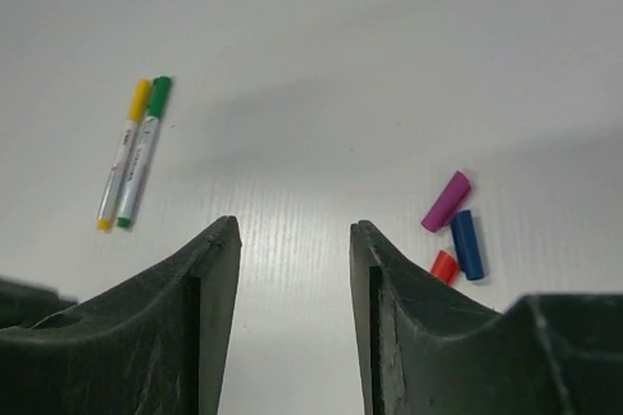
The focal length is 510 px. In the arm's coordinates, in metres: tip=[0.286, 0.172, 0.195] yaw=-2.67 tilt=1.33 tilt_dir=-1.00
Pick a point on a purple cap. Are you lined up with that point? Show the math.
Purple cap: at (459, 186)
Spot straight below the gripper: (427, 314)
Error right in the image ≈ 0.028 m
Error up in the image ≈ 0.075 m
Image right, in the arm's axes = (cos(yaw), sin(yaw)) = (cos(-2.67), sin(-2.67)) = (-0.891, -0.454)
Image up, in the arm's axes = (-sin(yaw), cos(yaw)) = (0.454, -0.891)
Move = error right × image right + error up × image up = 0.028 × (-0.891, -0.454) + 0.075 × (0.454, -0.891) = (0.009, -0.080) m
Goal = tip + move = (0.286, 0.172) + (0.009, -0.080) = (0.295, 0.092) m
Distance to move = √(0.009² + (-0.080)²) = 0.081 m
Lined up (within 0.02 m)? 0.081 ≥ 0.02, so no
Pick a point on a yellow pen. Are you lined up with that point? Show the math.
Yellow pen: at (142, 90)
Spot straight below the gripper: (427, 314)
Error right in the image ≈ -0.235 m
Error up in the image ≈ 0.208 m
Image right, in the arm's axes = (cos(yaw), sin(yaw)) = (cos(-2.67), sin(-2.67)) = (-0.891, -0.454)
Image up, in the arm's axes = (-sin(yaw), cos(yaw)) = (0.454, -0.891)
Move = error right × image right + error up × image up = -0.235 × (-0.891, -0.454) + 0.208 × (0.454, -0.891) = (0.304, -0.079) m
Goal = tip + move = (0.286, 0.172) + (0.304, -0.079) = (0.590, 0.093) m
Distance to move = √(0.304² + (-0.079)²) = 0.314 m
Lined up (within 0.02 m)? 0.314 ≥ 0.02, so no
